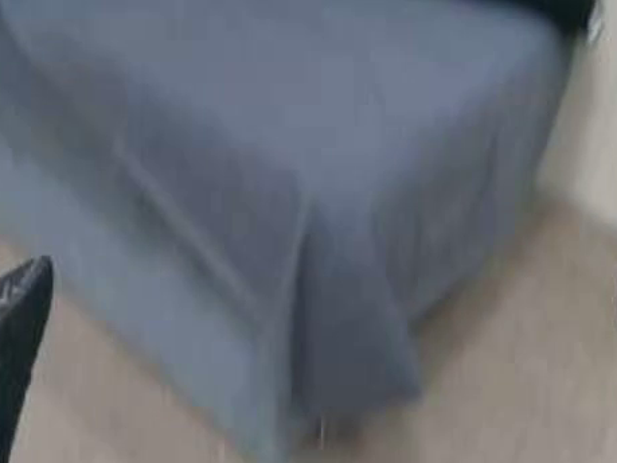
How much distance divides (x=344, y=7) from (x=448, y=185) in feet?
0.901

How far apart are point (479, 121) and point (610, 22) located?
50.3 centimetres

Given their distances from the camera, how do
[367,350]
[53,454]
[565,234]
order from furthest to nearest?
[565,234], [53,454], [367,350]

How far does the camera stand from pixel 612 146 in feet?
3.852

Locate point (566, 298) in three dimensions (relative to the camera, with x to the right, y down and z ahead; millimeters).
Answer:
(389, 78, 1029)

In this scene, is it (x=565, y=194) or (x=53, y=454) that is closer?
(x=53, y=454)

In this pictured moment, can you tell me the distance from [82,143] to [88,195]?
6.3 cm

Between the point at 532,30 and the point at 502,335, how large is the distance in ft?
1.026

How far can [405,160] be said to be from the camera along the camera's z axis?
63.5 cm

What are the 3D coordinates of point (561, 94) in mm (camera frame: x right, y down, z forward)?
(367, -148, 1008)

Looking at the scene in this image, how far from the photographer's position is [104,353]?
0.812 metres

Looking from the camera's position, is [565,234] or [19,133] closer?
[19,133]

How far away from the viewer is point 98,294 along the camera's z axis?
32.07 inches

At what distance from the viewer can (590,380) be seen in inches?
35.47

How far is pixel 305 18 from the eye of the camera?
83.7cm

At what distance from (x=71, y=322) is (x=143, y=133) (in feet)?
0.955

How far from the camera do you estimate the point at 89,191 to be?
752 mm

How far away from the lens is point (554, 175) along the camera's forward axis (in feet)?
4.086

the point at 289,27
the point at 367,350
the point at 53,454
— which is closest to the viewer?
the point at 367,350

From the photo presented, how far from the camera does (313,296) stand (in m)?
0.576

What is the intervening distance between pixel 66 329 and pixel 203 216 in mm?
322

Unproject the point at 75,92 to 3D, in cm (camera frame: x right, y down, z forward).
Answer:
(-25.0, -11.2, 69.8)

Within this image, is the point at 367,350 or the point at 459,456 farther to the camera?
the point at 459,456
